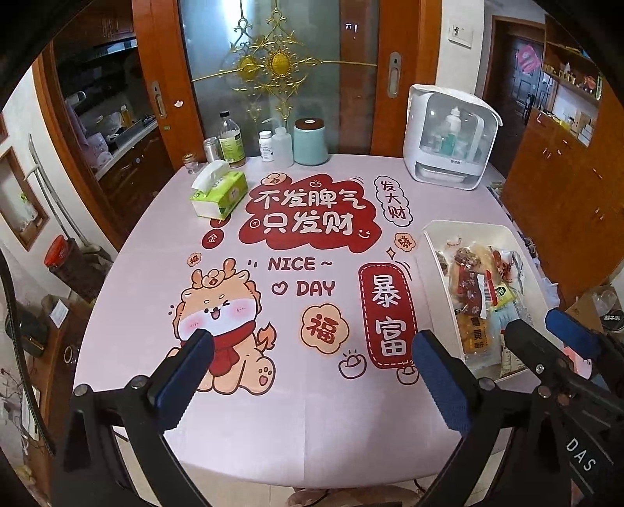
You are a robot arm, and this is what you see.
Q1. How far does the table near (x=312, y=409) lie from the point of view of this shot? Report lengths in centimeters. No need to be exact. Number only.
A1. 31

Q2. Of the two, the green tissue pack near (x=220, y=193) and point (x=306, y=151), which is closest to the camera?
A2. green tissue pack near (x=220, y=193)

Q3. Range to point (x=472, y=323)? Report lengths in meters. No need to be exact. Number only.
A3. 0.31

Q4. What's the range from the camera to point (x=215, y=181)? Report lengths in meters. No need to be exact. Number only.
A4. 0.54

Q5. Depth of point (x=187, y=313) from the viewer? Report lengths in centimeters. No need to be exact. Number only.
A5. 41

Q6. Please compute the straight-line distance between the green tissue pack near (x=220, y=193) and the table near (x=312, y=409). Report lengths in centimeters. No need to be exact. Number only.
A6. 49

